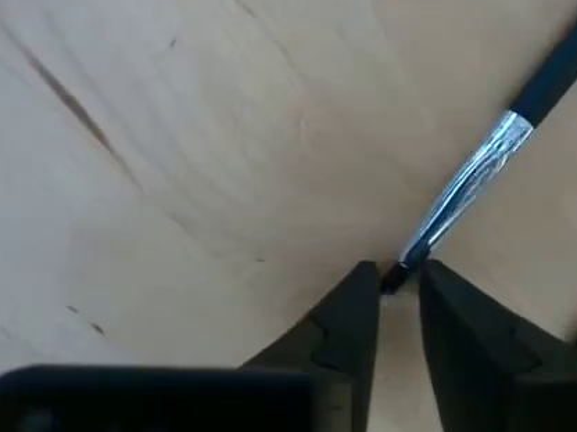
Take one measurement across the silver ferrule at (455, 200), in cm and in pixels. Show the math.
Physical span ≈ 4.0 cm
Endpoints: (404, 265), (522, 117)
Apparent span = √((522 − 404)² + (265 − 117)²) = 189 px
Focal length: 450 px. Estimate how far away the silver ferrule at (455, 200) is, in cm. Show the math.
Depth = focal length × physical span / apparent span = 450 × 4.0 / 189 = 9.5 cm
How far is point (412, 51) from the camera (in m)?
0.088
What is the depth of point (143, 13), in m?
0.085
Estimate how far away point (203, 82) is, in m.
0.088
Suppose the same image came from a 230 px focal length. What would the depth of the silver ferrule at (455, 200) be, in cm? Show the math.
Depth = focal length × physical span / apparent span = 230 × 4.0 / 189 = 4.9 cm
